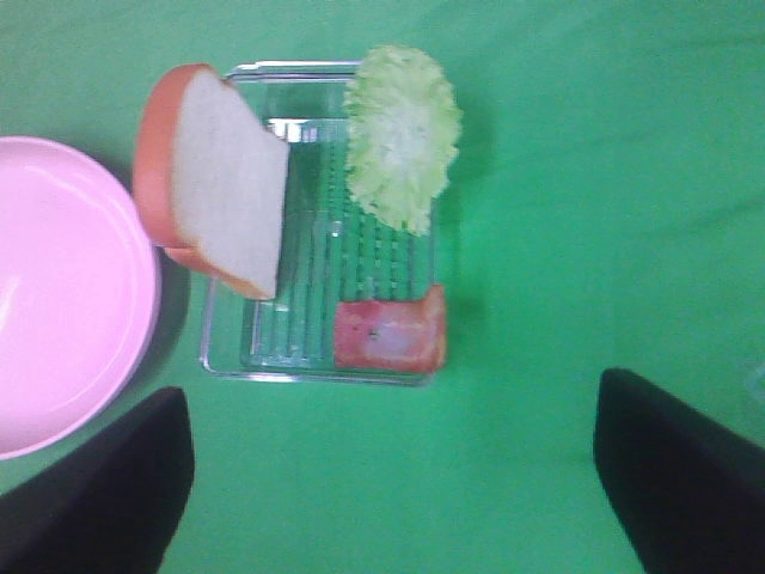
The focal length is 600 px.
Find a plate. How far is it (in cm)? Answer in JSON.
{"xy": [78, 257], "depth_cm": 39.6}
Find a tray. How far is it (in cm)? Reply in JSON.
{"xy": [341, 256], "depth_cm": 39.0}
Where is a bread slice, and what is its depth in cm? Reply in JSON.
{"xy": [208, 168], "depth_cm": 30.1}
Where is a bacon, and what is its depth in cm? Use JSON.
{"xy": [397, 335], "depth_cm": 36.7}
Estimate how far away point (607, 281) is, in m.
0.373
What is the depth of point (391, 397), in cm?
36.8
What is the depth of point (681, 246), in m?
0.374
